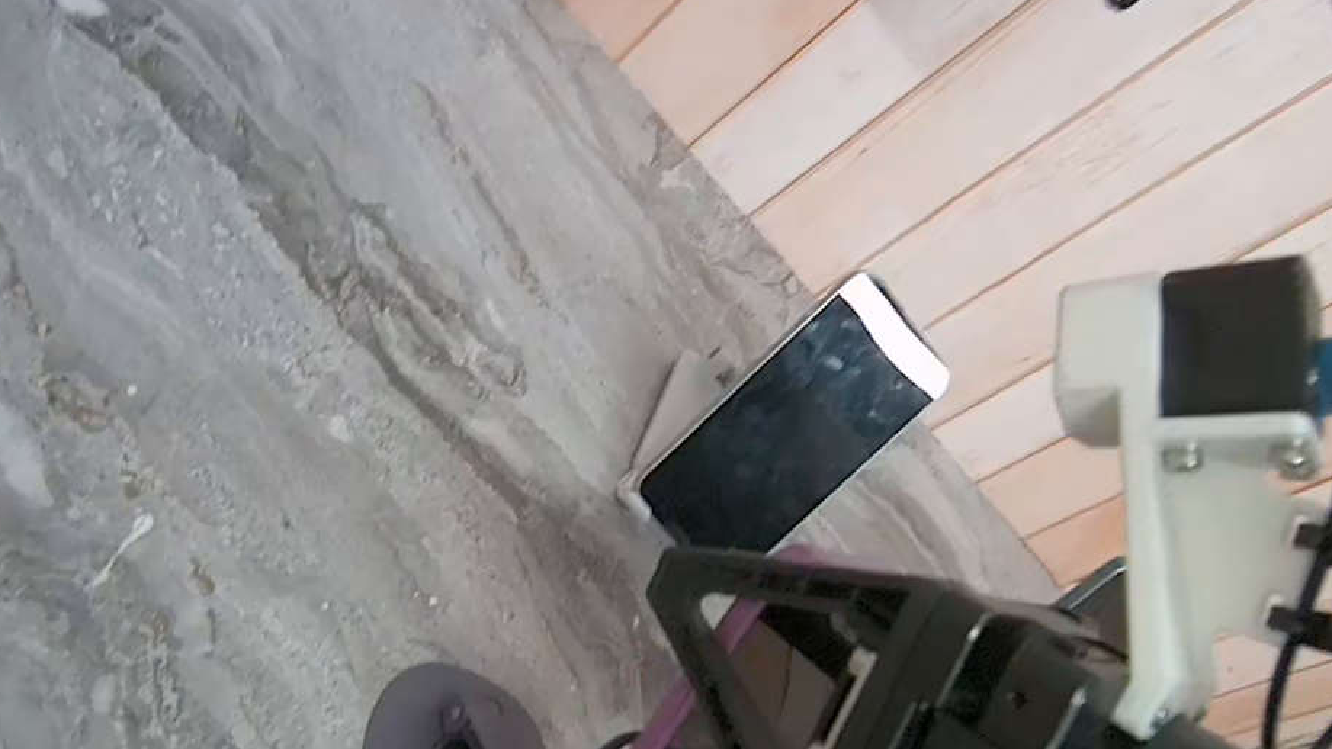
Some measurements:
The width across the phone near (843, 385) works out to 2.7 in.
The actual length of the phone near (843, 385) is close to 5.7 in.
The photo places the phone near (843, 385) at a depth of 17.9 in.
